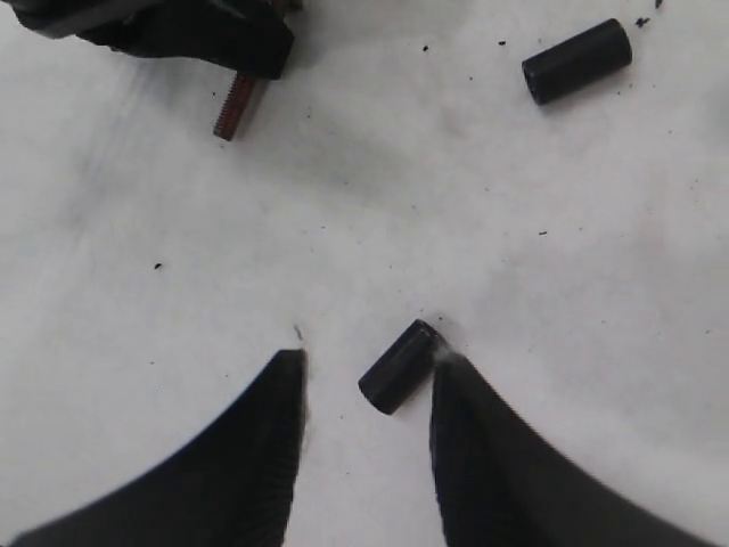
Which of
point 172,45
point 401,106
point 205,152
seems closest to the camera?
point 172,45

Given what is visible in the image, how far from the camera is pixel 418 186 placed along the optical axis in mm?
222

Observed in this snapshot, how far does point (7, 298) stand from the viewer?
282mm

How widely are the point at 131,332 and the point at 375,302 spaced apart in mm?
118

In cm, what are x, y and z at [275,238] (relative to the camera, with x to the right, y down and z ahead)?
(-4.1, -0.5, 23.9)

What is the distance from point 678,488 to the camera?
18.2 cm

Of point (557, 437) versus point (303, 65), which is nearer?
point (557, 437)

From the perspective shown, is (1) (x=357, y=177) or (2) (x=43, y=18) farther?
(1) (x=357, y=177)

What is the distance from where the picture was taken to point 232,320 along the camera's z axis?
0.240 metres

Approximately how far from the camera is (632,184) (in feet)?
0.650

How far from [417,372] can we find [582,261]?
0.072m

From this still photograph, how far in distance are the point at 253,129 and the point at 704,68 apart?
0.178 metres

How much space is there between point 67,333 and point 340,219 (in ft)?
0.479

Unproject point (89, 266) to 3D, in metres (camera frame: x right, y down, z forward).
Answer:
(-0.135, 0.008, 0.268)

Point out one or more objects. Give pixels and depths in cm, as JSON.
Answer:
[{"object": "black sleeve", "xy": [398, 366], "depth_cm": 20.3}]

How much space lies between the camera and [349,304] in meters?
0.225

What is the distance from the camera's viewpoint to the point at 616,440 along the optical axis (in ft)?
0.622

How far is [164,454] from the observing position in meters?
0.243
